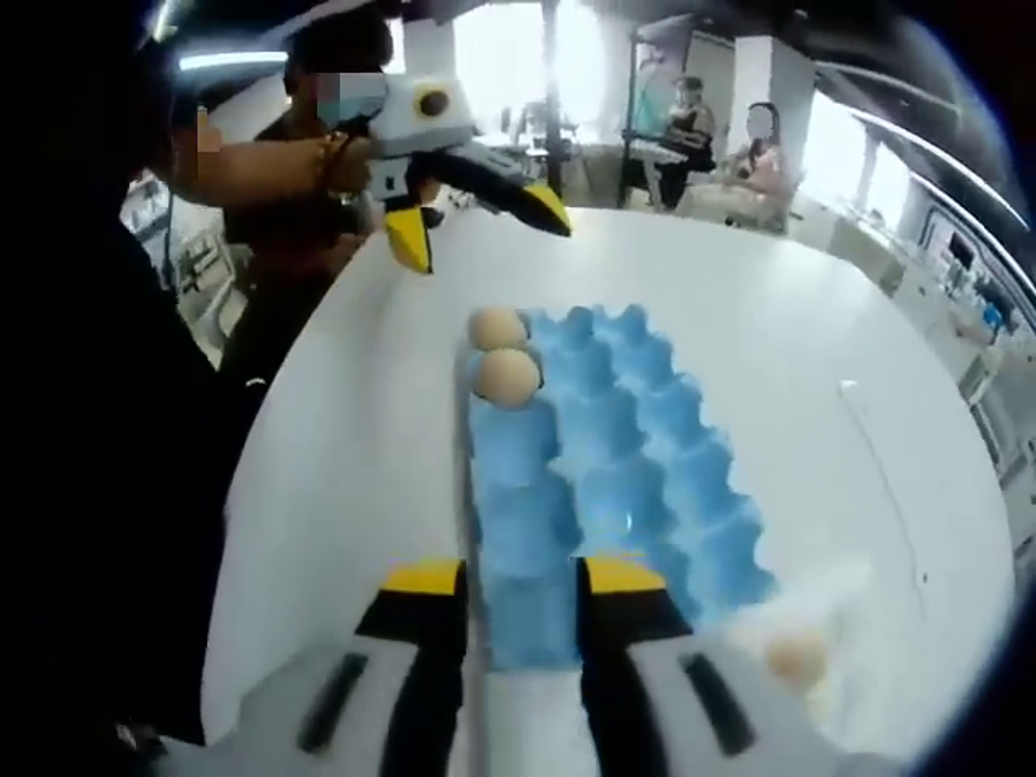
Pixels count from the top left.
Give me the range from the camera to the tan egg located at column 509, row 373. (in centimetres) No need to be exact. 19 centimetres
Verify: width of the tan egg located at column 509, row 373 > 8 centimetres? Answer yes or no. No
